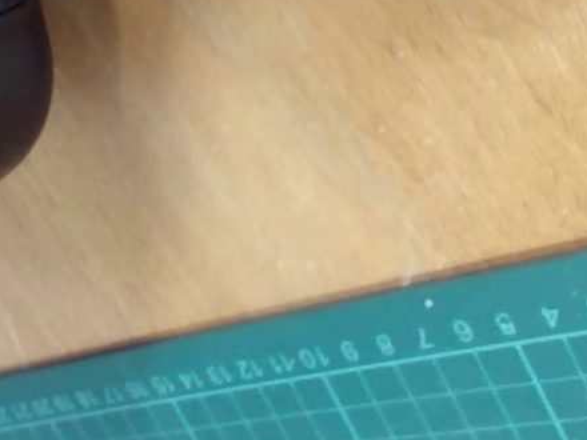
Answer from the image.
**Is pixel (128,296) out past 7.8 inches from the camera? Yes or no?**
Yes

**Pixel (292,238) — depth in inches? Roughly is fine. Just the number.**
13

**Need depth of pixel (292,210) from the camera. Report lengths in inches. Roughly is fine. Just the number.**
13

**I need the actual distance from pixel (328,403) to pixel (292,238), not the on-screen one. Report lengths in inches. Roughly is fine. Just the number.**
3

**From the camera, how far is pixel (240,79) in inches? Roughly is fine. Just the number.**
13

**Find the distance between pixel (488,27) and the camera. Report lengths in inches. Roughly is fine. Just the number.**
11

